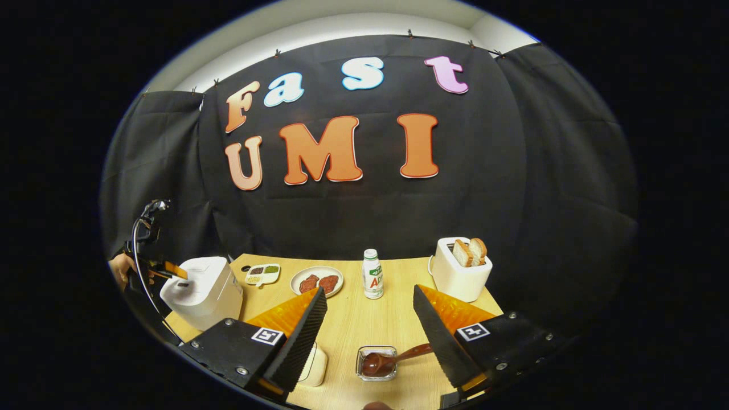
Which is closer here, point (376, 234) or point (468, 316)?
point (468, 316)

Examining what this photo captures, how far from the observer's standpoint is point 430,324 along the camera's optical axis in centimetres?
9.3

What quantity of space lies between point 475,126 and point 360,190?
2.027 feet

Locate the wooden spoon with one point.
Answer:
(405,355)

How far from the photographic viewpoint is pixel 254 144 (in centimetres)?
72.6

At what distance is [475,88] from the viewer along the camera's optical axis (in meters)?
0.56

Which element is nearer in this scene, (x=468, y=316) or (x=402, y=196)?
(x=468, y=316)

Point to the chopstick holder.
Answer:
(359, 364)

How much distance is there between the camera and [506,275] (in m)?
0.71

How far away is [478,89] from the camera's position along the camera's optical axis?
0.56 meters

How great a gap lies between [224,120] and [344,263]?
1.12 metres

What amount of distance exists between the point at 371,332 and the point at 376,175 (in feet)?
2.08

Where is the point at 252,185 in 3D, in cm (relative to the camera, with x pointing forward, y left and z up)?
(79.9, 58.1, 13.6)

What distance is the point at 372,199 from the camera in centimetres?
76.9

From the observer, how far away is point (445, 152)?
0.67m

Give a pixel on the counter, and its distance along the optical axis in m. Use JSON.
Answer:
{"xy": [353, 325], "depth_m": 0.404}

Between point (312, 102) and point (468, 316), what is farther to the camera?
point (312, 102)

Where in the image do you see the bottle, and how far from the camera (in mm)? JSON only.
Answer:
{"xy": [372, 275], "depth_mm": 479}

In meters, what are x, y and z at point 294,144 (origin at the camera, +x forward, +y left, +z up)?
(0.717, 0.315, 0.322)

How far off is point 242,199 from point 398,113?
0.91 meters

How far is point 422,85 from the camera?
59.2 centimetres
